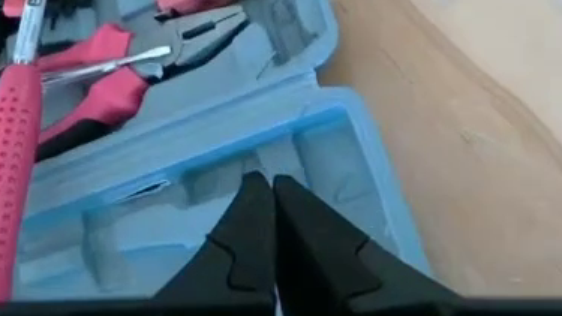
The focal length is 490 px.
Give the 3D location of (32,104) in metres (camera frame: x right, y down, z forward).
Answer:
(-0.105, -0.023, 0.195)

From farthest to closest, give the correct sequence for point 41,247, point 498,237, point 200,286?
point 41,247 > point 498,237 > point 200,286

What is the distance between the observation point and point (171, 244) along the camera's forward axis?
194 mm

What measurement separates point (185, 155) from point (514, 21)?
137 millimetres

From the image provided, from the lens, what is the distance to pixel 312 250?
0.244ft

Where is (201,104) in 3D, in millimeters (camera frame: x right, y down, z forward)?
(-32, -22, 192)

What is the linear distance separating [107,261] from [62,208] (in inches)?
1.17

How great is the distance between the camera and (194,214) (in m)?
0.193

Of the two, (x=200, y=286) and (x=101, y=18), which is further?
(x=101, y=18)

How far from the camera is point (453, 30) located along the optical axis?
0.198 m

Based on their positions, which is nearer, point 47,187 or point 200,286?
point 200,286

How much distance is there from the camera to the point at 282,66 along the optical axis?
19.1 cm

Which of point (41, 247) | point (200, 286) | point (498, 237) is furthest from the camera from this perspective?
point (41, 247)

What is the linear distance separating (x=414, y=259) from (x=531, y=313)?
0.439ft

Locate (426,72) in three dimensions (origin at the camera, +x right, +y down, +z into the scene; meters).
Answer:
(0.057, -0.034, 0.198)

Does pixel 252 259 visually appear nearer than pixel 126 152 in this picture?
Yes

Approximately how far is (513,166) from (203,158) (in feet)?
0.376

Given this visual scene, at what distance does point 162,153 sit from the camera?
0.193m

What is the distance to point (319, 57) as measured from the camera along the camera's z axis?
0.183 meters

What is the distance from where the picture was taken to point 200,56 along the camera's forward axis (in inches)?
8.04

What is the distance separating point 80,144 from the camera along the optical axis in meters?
0.211

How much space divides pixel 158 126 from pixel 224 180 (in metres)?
0.035

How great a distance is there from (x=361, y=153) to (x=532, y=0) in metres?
0.089
